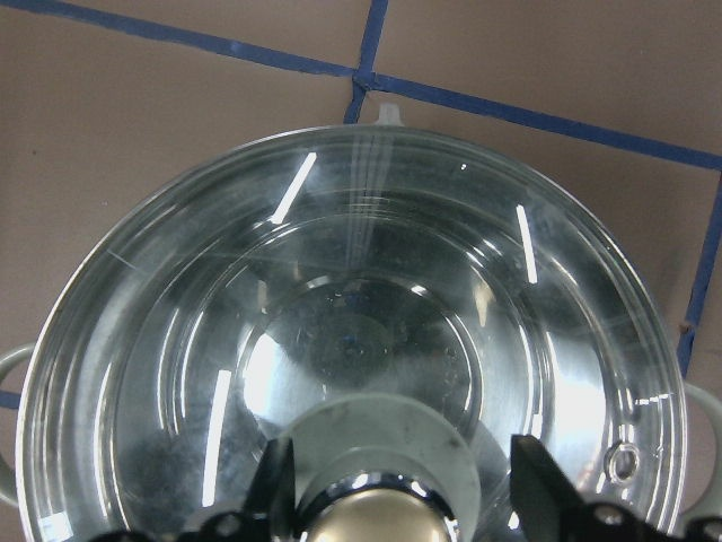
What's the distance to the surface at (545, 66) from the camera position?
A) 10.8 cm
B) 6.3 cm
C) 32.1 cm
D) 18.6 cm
C) 32.1 cm
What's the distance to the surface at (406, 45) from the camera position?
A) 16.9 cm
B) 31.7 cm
B) 31.7 cm
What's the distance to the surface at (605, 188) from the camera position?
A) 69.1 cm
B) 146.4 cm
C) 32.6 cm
C) 32.6 cm
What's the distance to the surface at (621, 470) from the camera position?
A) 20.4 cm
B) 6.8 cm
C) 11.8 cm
A) 20.4 cm
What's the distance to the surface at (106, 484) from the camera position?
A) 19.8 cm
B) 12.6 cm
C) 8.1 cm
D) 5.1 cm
A) 19.8 cm
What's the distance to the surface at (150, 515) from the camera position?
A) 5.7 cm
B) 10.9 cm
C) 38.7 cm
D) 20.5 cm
D) 20.5 cm
